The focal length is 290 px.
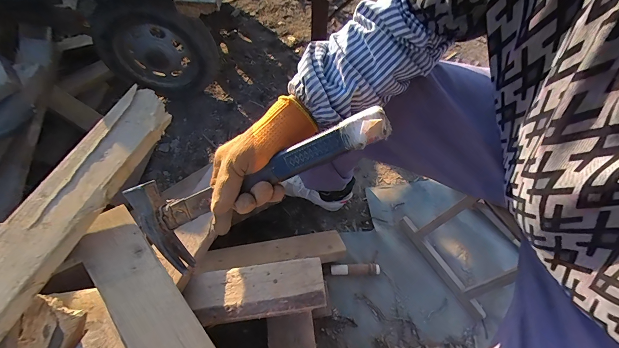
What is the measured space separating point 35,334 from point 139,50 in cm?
75.7

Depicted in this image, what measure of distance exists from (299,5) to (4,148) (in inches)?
45.96

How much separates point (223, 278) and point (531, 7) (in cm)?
55.5

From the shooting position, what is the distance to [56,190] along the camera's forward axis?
43.1 cm

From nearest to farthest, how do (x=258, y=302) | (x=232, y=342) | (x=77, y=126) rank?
(x=258, y=302) < (x=232, y=342) < (x=77, y=126)

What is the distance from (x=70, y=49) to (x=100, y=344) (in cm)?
115.9

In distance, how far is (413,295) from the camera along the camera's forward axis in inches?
30.11

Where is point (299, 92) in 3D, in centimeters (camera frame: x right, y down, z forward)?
(-1.3, -10.0, 35.5)

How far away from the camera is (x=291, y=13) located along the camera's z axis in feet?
4.276

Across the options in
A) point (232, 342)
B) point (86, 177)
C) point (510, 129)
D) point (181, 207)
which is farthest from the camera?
point (232, 342)

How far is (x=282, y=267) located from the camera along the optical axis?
53.5 centimetres

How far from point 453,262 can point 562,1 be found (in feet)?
2.396

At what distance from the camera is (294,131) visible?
1.178ft

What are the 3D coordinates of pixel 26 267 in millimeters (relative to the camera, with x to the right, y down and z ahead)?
(-366, 121, 375)

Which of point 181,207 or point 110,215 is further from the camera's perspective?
point 110,215

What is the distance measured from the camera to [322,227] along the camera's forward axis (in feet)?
2.869

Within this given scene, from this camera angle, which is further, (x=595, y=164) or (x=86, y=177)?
(x=86, y=177)

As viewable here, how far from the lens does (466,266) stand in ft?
2.578

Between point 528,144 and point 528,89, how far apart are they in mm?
53

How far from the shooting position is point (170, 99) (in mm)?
1094

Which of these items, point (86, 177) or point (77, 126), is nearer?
point (86, 177)

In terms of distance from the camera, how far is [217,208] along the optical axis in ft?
1.109

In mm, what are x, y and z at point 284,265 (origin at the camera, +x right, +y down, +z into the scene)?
(-45, 170, 536)
